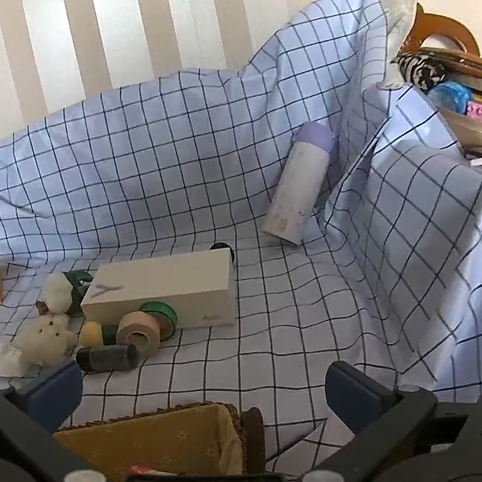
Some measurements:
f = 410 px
> Suppose each object is pasted where the other one was. Is the cream plush toy now to the right or left of the lilac-capped bottle seen at (299,179)?
Right.
> Treated as a south-up map, would the lilac-capped bottle seen at (299,179) lie to the south of the cream plush toy?
Yes.
> Turning the image 90 degrees counterclockwise, in which half would the long white box seen at (164,288) land, top or bottom?
Bottom.
> Approaching the cream plush toy to sweep it apart from the lilac-capped bottle seen at (299,179): come at it from the right or left, in camera terms?
Right.
